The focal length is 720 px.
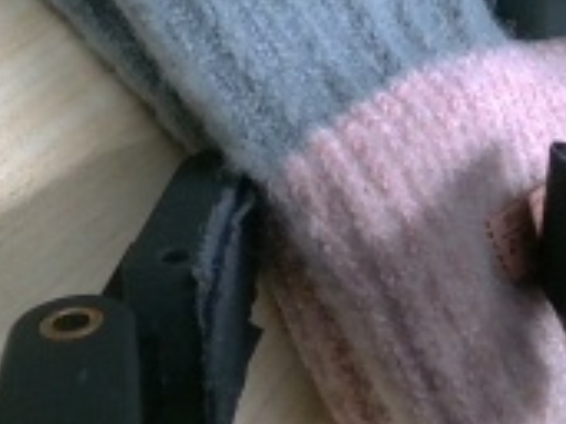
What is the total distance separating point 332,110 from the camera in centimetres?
10.7

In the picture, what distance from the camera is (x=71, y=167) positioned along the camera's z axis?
0.100m

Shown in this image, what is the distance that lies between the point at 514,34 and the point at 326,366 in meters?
0.071

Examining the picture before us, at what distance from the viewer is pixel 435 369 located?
103 mm

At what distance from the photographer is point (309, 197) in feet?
0.332

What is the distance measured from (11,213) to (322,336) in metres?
0.046

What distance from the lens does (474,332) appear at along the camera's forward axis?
0.108 metres

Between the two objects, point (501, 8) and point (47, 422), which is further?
point (501, 8)

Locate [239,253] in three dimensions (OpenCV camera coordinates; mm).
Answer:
(-5, 5, 83)

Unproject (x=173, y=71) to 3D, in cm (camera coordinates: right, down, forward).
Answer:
(-1.5, -2.0, 10.0)

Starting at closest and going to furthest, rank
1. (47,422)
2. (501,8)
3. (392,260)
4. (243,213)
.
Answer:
(47,422)
(243,213)
(392,260)
(501,8)

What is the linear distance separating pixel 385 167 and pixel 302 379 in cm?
3.6

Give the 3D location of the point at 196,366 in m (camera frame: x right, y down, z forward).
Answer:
(-0.008, 0.014, 0.070)

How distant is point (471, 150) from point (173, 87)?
0.050 m

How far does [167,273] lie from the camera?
0.068 meters

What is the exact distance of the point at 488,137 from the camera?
0.393 feet

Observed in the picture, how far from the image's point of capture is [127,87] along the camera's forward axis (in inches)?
4.20

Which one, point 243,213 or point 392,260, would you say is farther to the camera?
point 392,260

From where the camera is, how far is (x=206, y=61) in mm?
99

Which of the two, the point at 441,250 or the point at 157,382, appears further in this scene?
the point at 441,250

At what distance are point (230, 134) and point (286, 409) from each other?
44 mm

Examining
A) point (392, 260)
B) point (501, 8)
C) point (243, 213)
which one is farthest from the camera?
point (501, 8)
